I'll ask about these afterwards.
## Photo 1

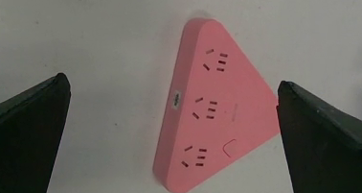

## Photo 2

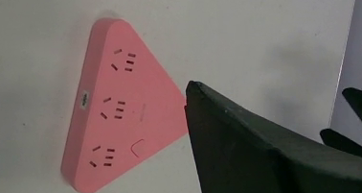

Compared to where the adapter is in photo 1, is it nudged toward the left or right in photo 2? left
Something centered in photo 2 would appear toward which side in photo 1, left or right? right
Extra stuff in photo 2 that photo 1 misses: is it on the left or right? right
